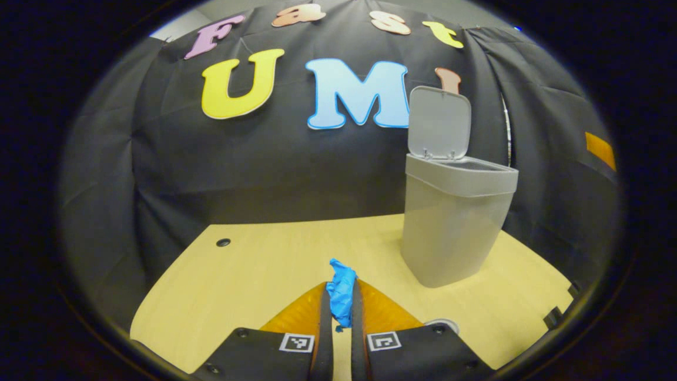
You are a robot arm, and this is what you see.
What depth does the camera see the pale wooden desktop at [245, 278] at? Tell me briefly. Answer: From the viewpoint of this photo, the pale wooden desktop at [245, 278] is 0.391 metres away.
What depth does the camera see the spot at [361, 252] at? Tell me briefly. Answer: From the viewpoint of this photo, the spot at [361, 252] is 0.511 metres away.
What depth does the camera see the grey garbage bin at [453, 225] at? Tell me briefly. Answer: From the viewpoint of this photo, the grey garbage bin at [453, 225] is 0.280 metres away.
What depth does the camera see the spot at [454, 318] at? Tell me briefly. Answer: From the viewpoint of this photo, the spot at [454, 318] is 0.235 metres away.
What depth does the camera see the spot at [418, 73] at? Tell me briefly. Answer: From the viewpoint of this photo, the spot at [418, 73] is 0.579 metres away.
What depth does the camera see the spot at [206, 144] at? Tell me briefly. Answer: From the viewpoint of this photo, the spot at [206, 144] is 0.565 metres away.
